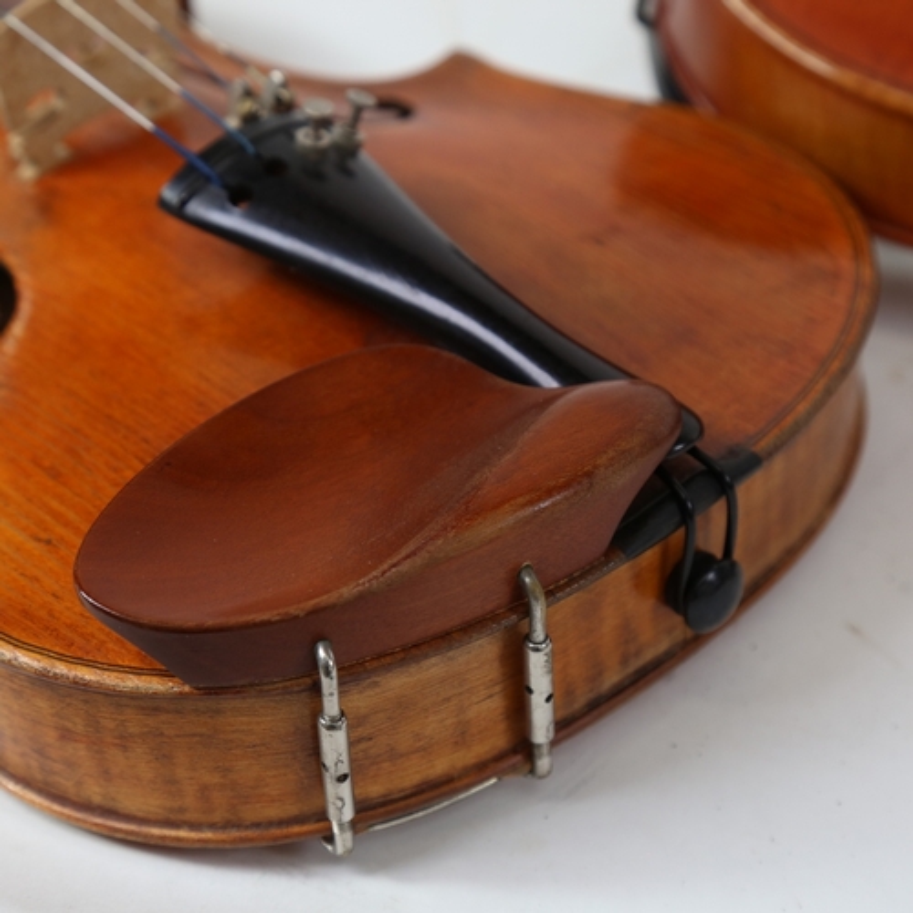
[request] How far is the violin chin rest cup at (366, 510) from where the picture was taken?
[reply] 403 millimeters
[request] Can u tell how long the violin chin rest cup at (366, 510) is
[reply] 108 millimeters
